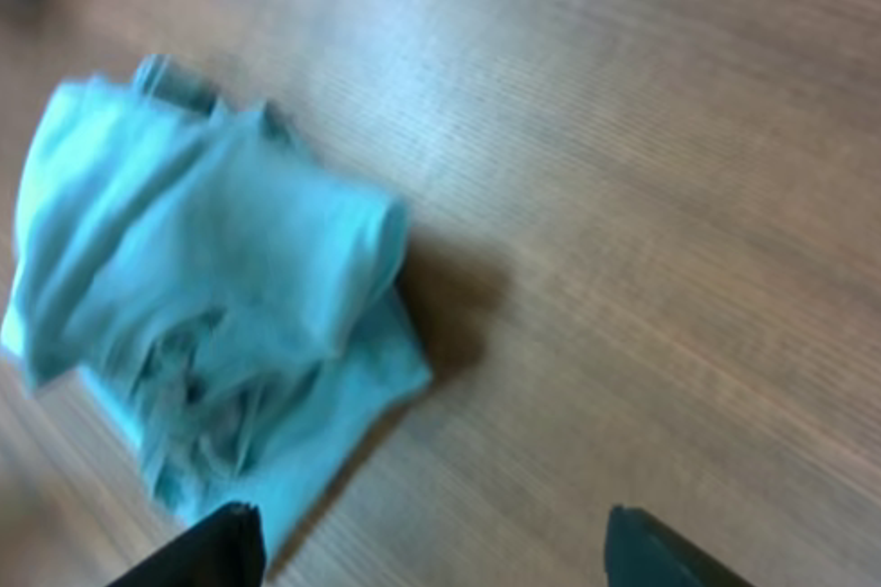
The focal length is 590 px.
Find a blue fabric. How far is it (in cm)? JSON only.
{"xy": [213, 254], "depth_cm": 22.2}
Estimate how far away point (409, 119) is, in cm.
25.3
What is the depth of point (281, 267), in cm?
21.8
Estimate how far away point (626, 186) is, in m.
0.217
